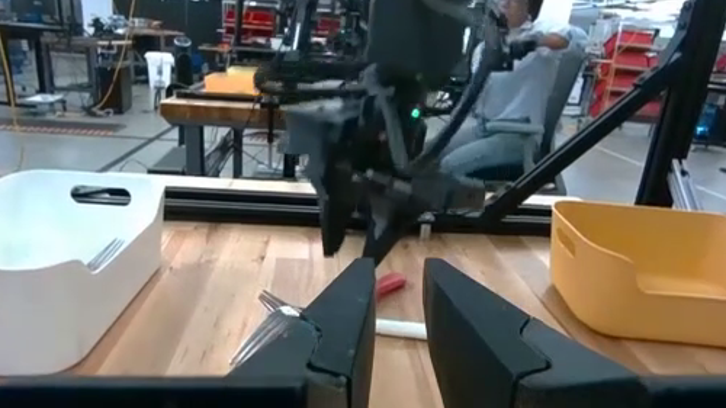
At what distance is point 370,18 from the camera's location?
0.915ft

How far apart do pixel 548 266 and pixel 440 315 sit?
47.6 cm

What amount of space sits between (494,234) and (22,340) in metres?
0.494

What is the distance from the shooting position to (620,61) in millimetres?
5067

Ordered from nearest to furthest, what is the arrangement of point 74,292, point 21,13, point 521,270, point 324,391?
point 324,391, point 74,292, point 521,270, point 21,13

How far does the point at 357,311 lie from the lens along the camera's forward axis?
7.6cm

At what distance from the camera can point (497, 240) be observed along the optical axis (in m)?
0.587

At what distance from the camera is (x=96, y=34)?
15.545 feet

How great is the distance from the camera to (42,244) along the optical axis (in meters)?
0.436

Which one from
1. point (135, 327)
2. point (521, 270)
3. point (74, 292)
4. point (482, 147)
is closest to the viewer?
point (74, 292)

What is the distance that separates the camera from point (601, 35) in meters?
4.851

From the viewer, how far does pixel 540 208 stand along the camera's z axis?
652 millimetres

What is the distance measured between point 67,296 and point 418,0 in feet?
0.922

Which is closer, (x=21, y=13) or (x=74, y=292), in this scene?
(x=74, y=292)

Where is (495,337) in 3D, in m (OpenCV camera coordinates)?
(0.019, 0.019, 0.068)

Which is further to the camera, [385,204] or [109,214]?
[109,214]

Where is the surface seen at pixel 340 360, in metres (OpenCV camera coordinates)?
(-0.003, 0.020, 0.061)

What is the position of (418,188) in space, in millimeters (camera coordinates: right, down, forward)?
(37, -11, 309)

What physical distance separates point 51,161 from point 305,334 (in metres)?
4.070

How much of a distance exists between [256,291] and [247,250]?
87mm

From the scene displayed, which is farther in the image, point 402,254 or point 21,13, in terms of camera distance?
point 21,13

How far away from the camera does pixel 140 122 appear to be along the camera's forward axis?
494.8cm

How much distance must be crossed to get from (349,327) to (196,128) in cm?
161.5
